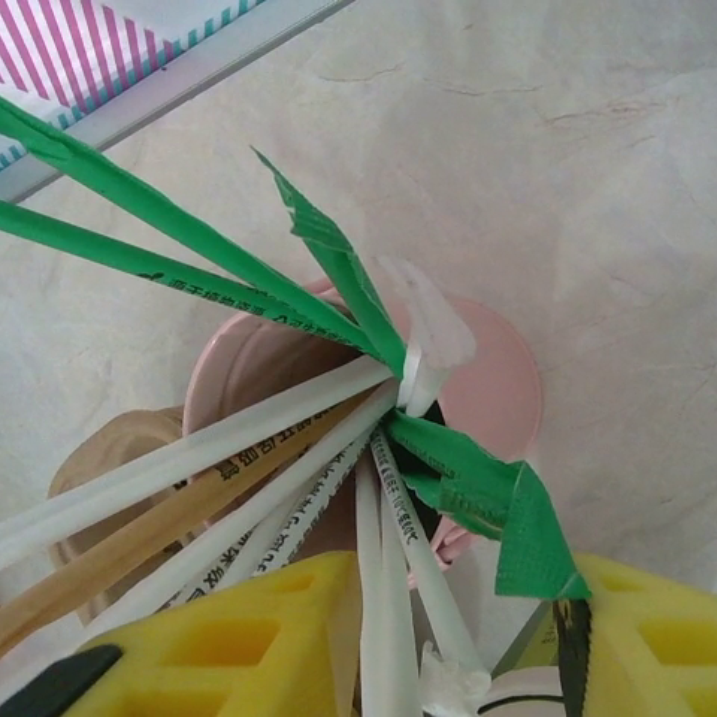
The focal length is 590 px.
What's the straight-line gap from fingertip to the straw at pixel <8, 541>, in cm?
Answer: 14
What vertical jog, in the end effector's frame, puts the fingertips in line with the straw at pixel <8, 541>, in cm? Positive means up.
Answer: -4
